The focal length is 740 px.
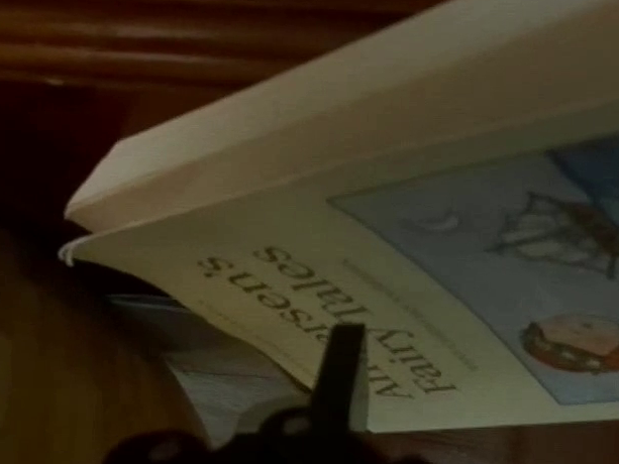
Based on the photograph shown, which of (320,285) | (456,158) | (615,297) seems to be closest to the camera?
(456,158)

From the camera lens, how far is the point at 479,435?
262mm

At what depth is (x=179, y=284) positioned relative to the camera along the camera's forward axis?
19.1 cm

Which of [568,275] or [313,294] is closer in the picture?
[568,275]

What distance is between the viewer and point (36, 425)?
6.28 inches

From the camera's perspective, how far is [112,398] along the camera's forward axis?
0.18 meters

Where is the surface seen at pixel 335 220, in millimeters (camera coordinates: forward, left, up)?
(152, -6, 2)

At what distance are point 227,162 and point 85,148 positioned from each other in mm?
61

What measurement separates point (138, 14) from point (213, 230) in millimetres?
51

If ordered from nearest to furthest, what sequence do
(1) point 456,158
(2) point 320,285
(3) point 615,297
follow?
(1) point 456,158
(3) point 615,297
(2) point 320,285

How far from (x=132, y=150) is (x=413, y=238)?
0.07 metres

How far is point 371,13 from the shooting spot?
16.0cm

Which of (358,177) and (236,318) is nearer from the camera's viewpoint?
(358,177)

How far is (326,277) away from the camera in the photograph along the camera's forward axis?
0.563 ft

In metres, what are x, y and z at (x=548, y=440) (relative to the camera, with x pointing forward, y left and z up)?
(0.249, -0.084, -0.074)

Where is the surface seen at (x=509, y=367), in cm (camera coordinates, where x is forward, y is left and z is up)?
(18.6, -5.2, -3.5)

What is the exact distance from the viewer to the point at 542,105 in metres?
0.11

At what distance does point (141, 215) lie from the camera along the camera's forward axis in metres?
0.17

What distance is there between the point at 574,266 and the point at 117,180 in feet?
0.33

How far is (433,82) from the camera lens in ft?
0.40

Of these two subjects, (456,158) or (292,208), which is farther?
(292,208)

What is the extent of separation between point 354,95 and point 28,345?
0.09 meters

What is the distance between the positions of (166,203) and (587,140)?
0.297ft
